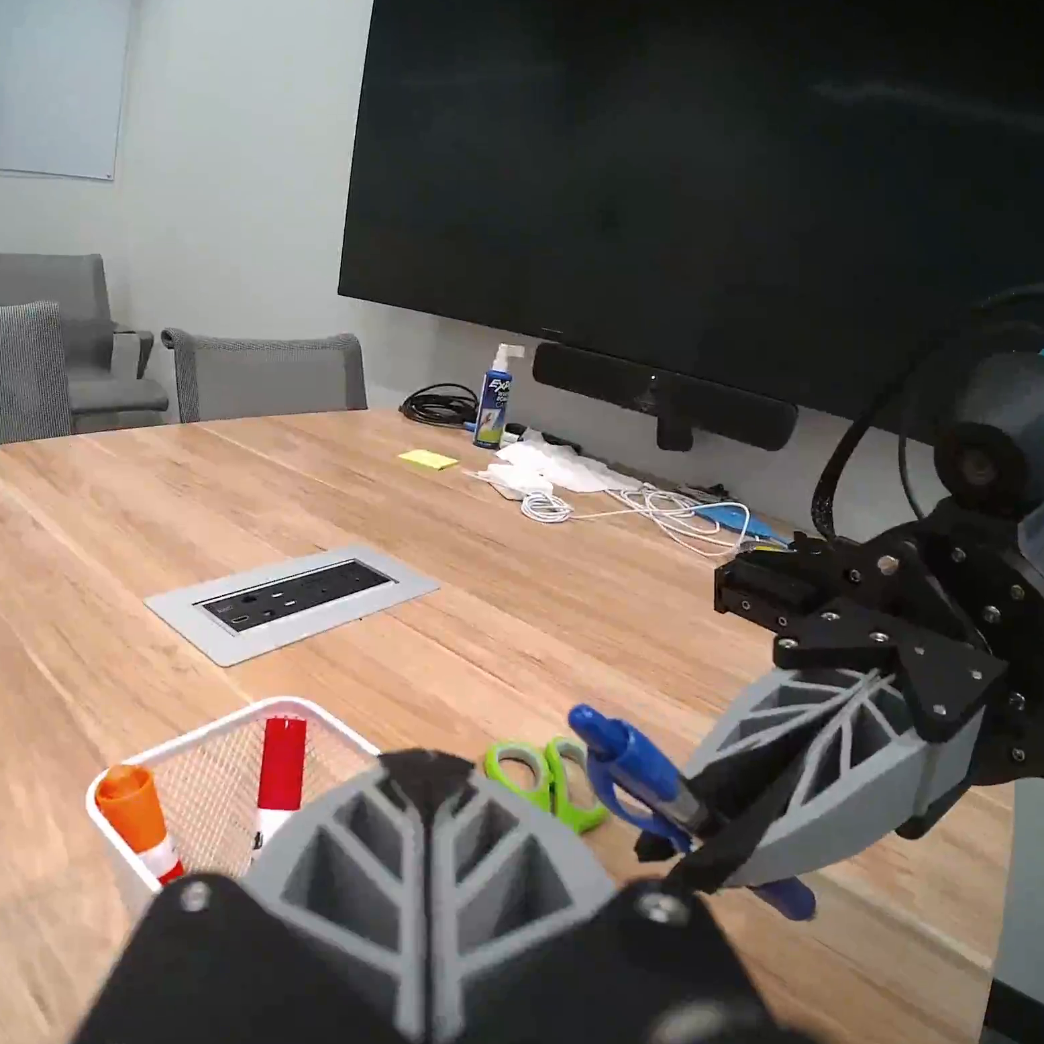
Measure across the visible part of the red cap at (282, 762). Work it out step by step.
True size ≈ 3.6 cm
Edge pixels: (279, 809), (285, 717)
Apparent size = √((285 − 279)² + (809 − 717)²) = 92 px
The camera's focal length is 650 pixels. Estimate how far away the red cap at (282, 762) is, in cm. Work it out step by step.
Depth = focal length × true size ÷ apparent size = 650 × 3.6 ÷ 92 = 25.4 cm
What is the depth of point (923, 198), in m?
0.743
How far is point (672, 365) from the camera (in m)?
1.042
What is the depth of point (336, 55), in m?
1.436
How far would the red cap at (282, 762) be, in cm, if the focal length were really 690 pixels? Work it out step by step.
Depth = focal length × true size ÷ apparent size = 690 × 3.6 ÷ 92 = 27.0 cm
